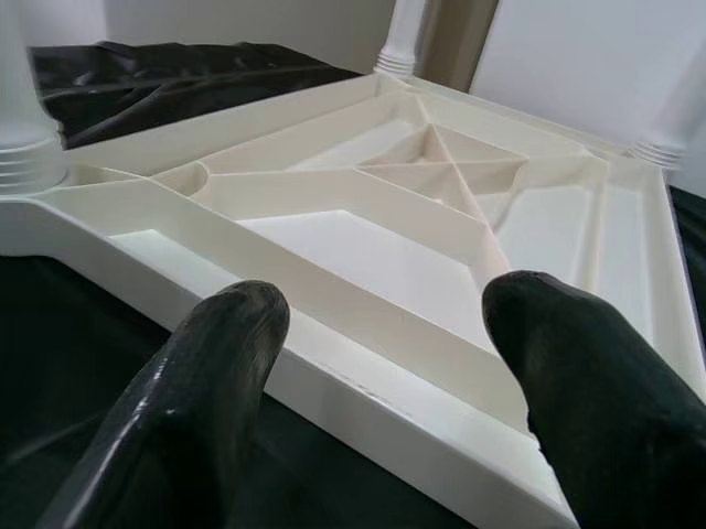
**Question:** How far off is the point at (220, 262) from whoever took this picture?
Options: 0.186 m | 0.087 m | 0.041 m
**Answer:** 0.186 m

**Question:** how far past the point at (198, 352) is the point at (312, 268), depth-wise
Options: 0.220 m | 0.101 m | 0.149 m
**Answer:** 0.101 m

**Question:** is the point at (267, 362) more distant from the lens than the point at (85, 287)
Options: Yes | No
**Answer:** No

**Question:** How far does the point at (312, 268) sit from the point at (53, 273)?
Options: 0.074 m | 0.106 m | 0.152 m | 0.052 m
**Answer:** 0.106 m

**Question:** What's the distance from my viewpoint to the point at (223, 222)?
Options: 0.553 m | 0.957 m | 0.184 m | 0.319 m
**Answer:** 0.184 m

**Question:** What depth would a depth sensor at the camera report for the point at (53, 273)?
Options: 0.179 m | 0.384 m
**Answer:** 0.179 m

